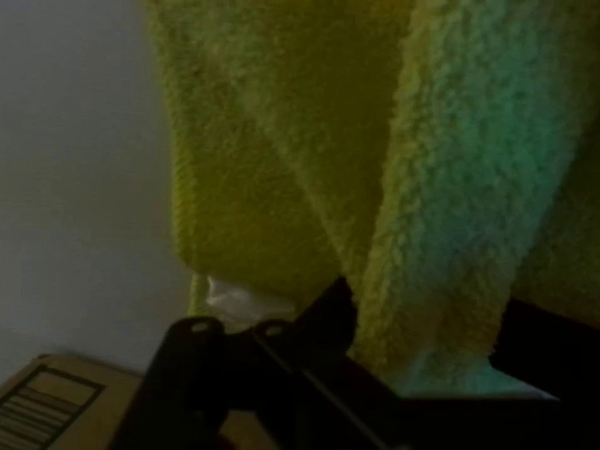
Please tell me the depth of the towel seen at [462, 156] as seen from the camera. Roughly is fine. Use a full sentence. The range from the camera to the towel seen at [462, 156] is 0.10m.
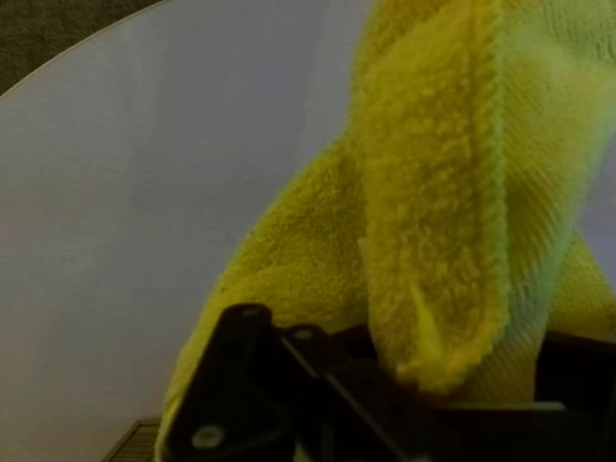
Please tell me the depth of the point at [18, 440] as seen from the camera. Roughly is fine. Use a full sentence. The range from the camera to the point at [18, 440] is 0.52m.
